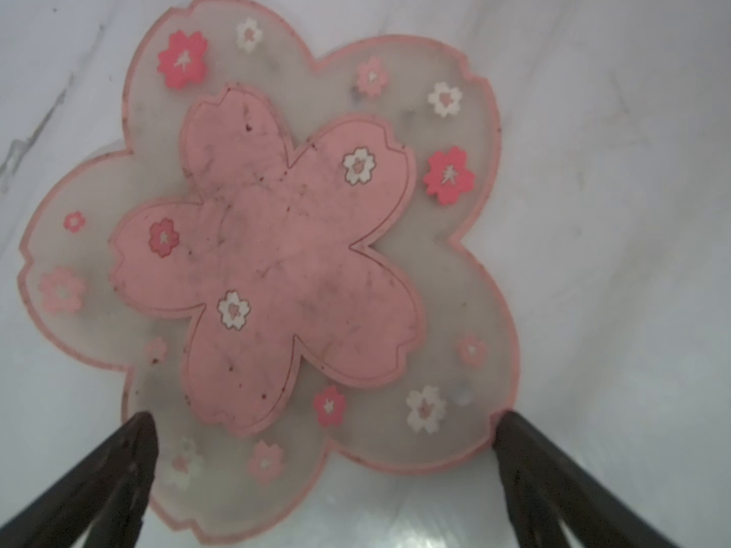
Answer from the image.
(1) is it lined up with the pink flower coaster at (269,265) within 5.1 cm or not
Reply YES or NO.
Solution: YES
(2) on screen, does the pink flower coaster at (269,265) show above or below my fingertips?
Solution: Above.
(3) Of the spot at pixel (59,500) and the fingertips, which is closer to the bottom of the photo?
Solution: The spot at pixel (59,500).
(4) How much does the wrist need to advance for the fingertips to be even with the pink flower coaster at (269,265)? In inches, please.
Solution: Approx. 1.2 in.
